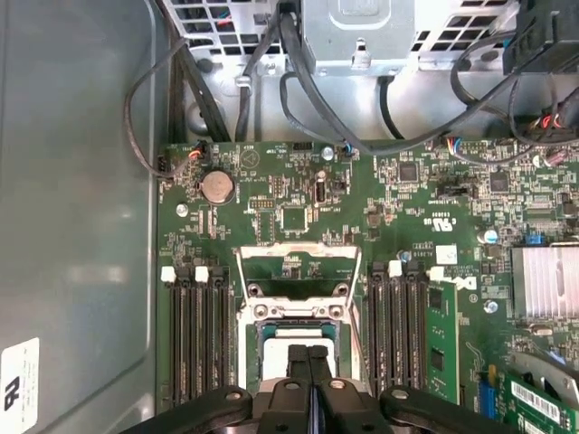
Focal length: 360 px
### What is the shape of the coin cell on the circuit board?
The coin cell is round and flat, like a disc.

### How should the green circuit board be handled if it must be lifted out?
It should be held by its edges, with precautions taken against static discharge.

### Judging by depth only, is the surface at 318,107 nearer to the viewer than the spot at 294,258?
Yes.

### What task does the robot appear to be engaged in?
Servicing a computer motherboard's processor socket

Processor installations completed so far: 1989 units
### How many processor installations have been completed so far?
A total of 1989 processor installations have been completed so far.

